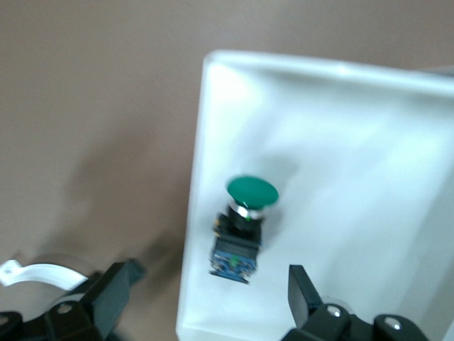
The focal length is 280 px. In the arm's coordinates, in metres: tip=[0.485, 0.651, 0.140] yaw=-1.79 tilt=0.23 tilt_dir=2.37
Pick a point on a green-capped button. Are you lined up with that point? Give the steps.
Green-capped button: pixel (254, 193)
Where the gripper would land: (225, 214)
Gap right in the picture ~ 0.024 m
Gap up in the picture ~ 0.025 m
Picture right, in the arm's axes = (cos(yaw), sin(yaw)) = (cos(-1.79), sin(-1.79)) = (-0.217, -0.976)
Picture up, in the arm's axes = (-sin(yaw), cos(yaw)) = (0.976, -0.217)
Move = gap right * picture right + gap up * picture up = 0.024 * (-0.217, -0.976) + 0.025 * (0.976, -0.217) = (0.019, -0.029) m
Target = tip + move = (0.485, 0.651) + (0.019, -0.029) = (0.504, 0.622) m
Length of the move = sqrt(0.019**2 + (-0.029)**2) = 0.035 m
Lined up (within 0.02 m)? 0.035 >= 0.02, so no
